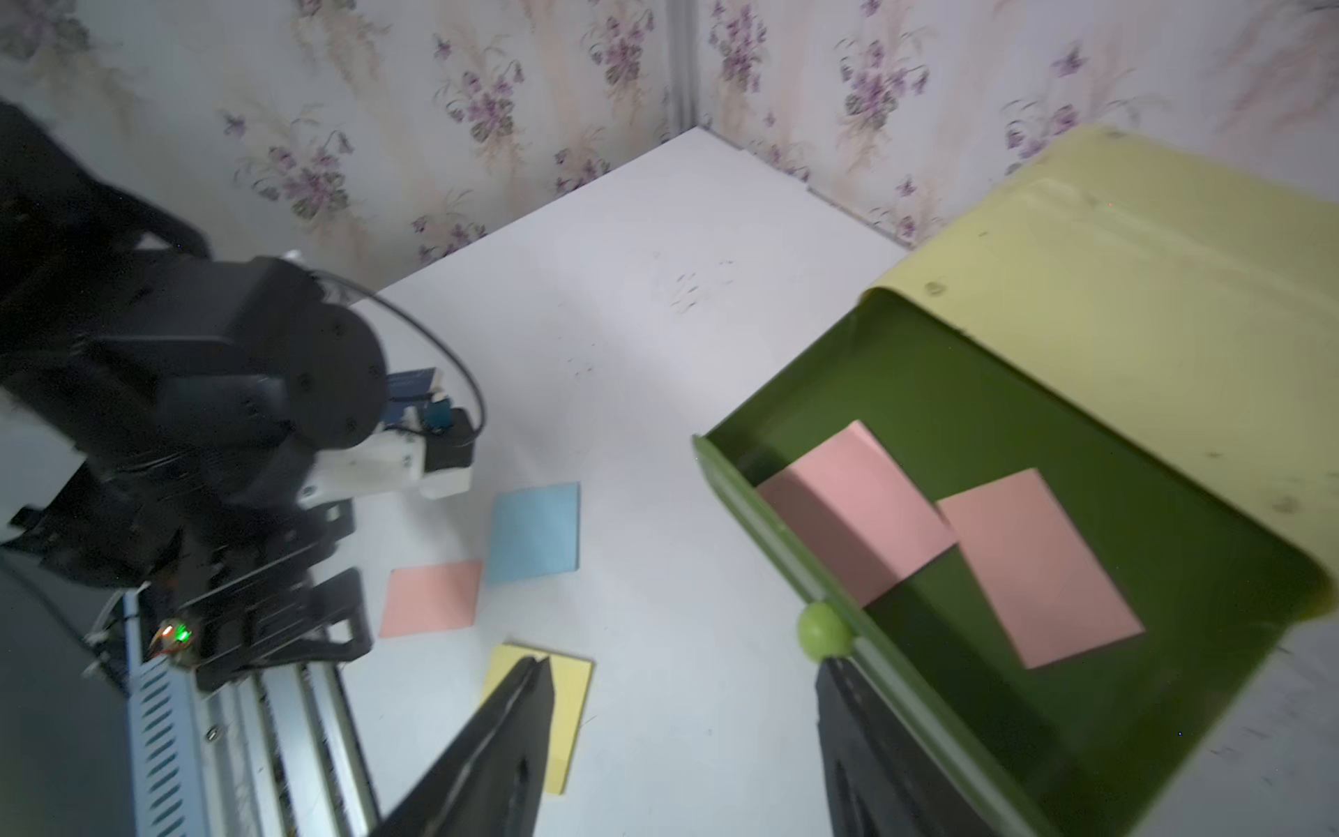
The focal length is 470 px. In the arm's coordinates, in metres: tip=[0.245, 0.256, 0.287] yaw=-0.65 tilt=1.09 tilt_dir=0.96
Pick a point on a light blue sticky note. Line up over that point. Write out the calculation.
Light blue sticky note: at (532, 547)
Spot straight below the gripper: (703, 750)
Offset right in the image: about -0.145 m
Offset up in the image: about 0.136 m
Image right, in the arm's axes = (cos(yaw), sin(yaw)) = (cos(-0.65), sin(-0.65)) = (0.796, -0.605)
Image up, in the arm's axes = (-sin(yaw), cos(yaw)) = (0.605, 0.796)
Move = offset right * image right + offset up * image up = -0.145 * (0.796, -0.605) + 0.136 * (0.605, 0.796) = (-0.033, 0.196) m
New position = tip + move = (0.245, 0.256) + (-0.033, 0.196) = (0.212, 0.452) m
Length of the move = sqrt((-0.033)^2 + 0.196^2) = 0.199 m
Already lined up (within 0.02 m)? 0.199 >= 0.02, so no
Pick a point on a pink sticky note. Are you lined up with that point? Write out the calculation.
Pink sticky note: at (1057, 602)
Spot straight below the gripper: (703, 750)
Offset right in the image: about 0.166 m
Offset up in the image: about 0.048 m
Image right, in the arm's axes = (cos(yaw), sin(yaw)) = (cos(-0.65), sin(-0.65)) = (0.796, -0.605)
Image up, in the arm's axes = (-sin(yaw), cos(yaw)) = (0.605, 0.796)
Move = offset right * image right + offset up * image up = 0.166 * (0.796, -0.605) + 0.048 * (0.605, 0.796) = (0.161, -0.062) m
New position = tip + move = (0.245, 0.256) + (0.161, -0.062) = (0.406, 0.194) m
Length of the move = sqrt(0.161^2 + (-0.062)^2) = 0.173 m
Lined up (within 0.02 m)? 0.173 >= 0.02, so no
